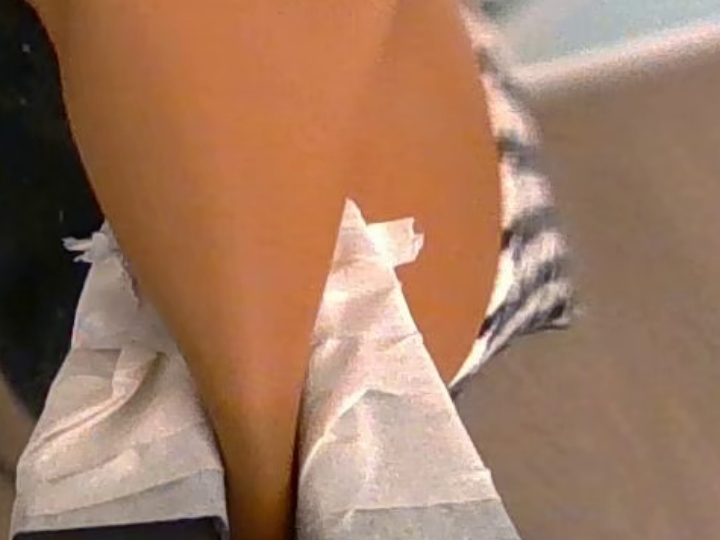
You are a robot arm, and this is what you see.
Query: what is distance of the spot at (537,399) to the camera
(Unit: feet)
Result: 3.8 feet
Query: How much distance separates the camera from the spot at (714,179), in feet?
Result: 4.7 feet
Query: the depth at the spot at (690,293), in feet?
Result: 4.4 feet
Query: What distance is the spot at (613,337) from the camera at, in feet?
Result: 4.1 feet
Query: How far apart, point to point, are the spot at (714,179) and the spot at (690,293), in feet?
Result: 0.6 feet
Query: Q: distance between the spot at (537,399) and the spot at (613,337), in feet?
Result: 0.5 feet
